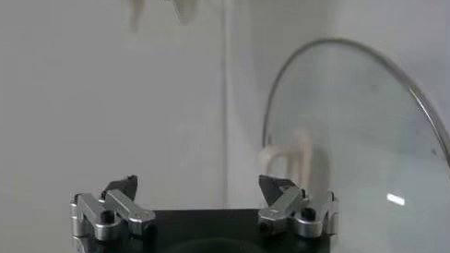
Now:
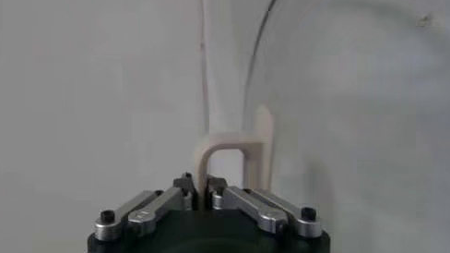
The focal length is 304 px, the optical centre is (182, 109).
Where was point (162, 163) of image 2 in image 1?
[185, 162]
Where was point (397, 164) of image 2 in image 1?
[361, 169]
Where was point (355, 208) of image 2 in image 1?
[337, 196]
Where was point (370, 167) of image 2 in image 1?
[346, 170]
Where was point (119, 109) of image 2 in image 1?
[151, 115]
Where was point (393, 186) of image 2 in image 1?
[359, 182]
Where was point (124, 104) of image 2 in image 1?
[156, 111]
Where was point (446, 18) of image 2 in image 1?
[386, 88]
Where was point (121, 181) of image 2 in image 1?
[150, 175]
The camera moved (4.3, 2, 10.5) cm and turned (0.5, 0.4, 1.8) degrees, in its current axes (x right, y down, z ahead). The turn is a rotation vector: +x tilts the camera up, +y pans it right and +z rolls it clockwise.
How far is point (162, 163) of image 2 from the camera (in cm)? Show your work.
Same point in image 1: (185, 162)
Lens distortion: small
Corrected for the turn = (185, 162) rotated by (-0.5, -0.4, -1.8) degrees = (185, 165)
Parallax in x = 185 - 162 = 23 px
Pixels from centre = 185 - 182 = 3 px
Depth = (focal length × move right - pixels from centre × move ahead) / parallax = (304 × 4.3 - 3 × 10.5) / 23 = (1307.2 - 31.5) / 23 = 1275.7 / 23 = 55.5 cm
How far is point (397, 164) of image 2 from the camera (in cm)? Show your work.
Same point in image 1: (361, 169)
Lens distortion: small
Corrected for the turn = (361, 169) rotated by (-0.5, -0.4, -1.8) degrees = (360, 166)
Parallax in x = 360 - 397 = -37 px
Pixels from centre = 360 - 182 = 178 px
Depth = (focal length × move right - pixels from centre × move ahead) / parallax = (304 × 4.3 - 178 × 10.5) / (-37) = (1307.2 - 1869) / (-37) = -561.8 / (-37) = 15.2 cm
